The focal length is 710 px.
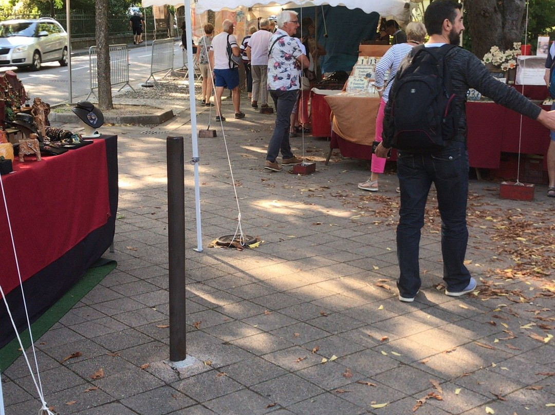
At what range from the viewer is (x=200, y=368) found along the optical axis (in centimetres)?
394

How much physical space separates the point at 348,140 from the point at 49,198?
5565mm

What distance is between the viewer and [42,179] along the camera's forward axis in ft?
15.1

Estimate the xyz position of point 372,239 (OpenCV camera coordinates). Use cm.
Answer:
(87, 29, 650)

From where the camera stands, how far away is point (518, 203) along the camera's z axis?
7891mm

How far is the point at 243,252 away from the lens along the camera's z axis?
6.07 meters

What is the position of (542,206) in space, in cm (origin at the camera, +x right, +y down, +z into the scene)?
(290, -1, 775)

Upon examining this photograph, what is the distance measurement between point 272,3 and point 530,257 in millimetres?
6787

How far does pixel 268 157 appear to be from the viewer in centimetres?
950

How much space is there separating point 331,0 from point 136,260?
635cm

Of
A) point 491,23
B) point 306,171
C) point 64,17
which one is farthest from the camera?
point 64,17

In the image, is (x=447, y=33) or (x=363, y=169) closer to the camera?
(x=447, y=33)

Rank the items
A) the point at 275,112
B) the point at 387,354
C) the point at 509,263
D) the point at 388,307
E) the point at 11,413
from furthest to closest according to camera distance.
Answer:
the point at 275,112
the point at 509,263
the point at 388,307
the point at 387,354
the point at 11,413

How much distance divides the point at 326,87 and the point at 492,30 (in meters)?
2.79

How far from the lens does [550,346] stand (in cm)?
425

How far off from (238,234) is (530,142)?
13.7 feet

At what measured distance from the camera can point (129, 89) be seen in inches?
757

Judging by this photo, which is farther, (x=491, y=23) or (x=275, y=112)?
(x=275, y=112)

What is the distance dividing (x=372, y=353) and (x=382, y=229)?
280cm

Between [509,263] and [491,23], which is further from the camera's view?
[491,23]

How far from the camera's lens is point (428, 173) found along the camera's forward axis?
4809mm

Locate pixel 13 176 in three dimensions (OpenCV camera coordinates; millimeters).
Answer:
(-1579, -186, 4234)

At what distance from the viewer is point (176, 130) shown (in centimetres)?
1318
